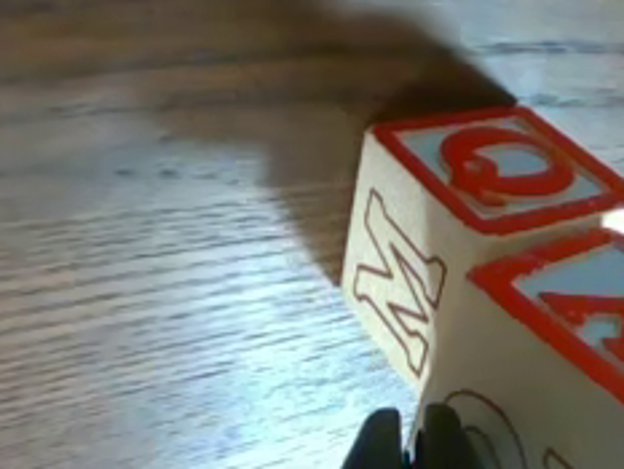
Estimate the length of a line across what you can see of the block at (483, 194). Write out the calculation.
Physical size: about 4.1 cm
Edge pixels: (344, 294), (564, 137)
Apparent size = sqrt((564 - 344)^2 + (294 - 137)^2) = 270 px
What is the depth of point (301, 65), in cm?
11.4
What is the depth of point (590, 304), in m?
0.10
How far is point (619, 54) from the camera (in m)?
0.15
